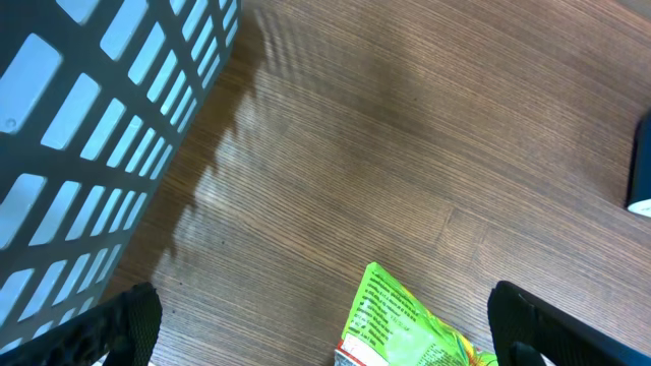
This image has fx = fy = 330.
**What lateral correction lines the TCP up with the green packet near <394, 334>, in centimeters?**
right 5.2 cm

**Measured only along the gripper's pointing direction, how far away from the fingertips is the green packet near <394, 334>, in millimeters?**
approx. 104 mm

